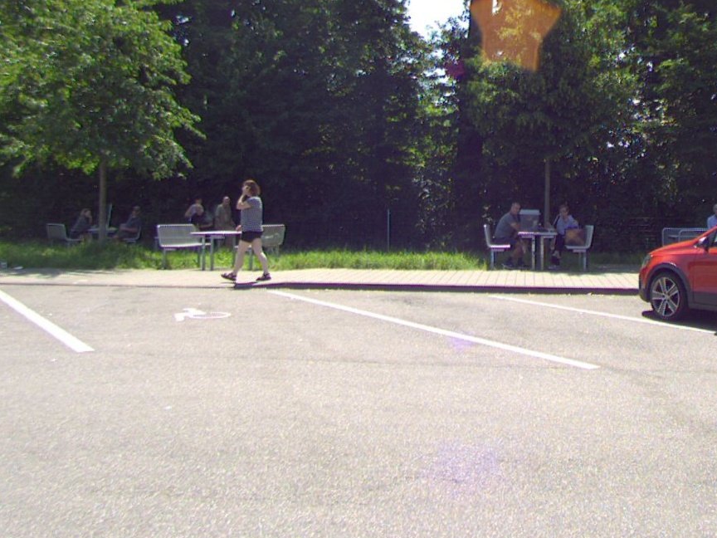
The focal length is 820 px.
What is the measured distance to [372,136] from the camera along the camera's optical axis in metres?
28.6

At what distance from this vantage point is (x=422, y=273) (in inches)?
576

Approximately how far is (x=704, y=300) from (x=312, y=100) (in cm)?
1913

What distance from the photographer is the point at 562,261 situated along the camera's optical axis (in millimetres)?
17904

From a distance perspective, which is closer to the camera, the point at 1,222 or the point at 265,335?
the point at 265,335

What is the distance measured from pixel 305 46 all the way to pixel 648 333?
2254 centimetres

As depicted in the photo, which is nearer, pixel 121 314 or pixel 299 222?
pixel 121 314

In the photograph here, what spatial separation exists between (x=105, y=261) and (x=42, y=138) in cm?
299

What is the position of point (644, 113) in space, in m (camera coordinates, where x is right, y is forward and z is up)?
(9.99, 27.64, 5.20)

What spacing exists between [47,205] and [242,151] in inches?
329

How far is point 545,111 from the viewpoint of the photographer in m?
17.1

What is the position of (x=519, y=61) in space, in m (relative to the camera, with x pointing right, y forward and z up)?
(3.64, 18.06, 4.52)

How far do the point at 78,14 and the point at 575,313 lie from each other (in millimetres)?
14114

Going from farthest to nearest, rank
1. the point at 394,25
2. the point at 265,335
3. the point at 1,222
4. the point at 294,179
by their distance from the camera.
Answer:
the point at 1,222 > the point at 294,179 > the point at 394,25 > the point at 265,335

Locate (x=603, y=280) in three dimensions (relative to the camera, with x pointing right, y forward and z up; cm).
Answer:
(405, 1333, -18)

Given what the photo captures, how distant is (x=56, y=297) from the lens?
12.5m

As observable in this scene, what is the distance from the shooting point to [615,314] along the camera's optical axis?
33.8ft

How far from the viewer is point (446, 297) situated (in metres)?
12.2

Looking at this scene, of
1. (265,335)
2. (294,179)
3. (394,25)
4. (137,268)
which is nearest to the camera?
(265,335)

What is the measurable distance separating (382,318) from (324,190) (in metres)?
19.1

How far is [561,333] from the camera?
902 centimetres

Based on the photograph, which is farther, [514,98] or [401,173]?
[401,173]

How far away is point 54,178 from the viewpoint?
3132cm
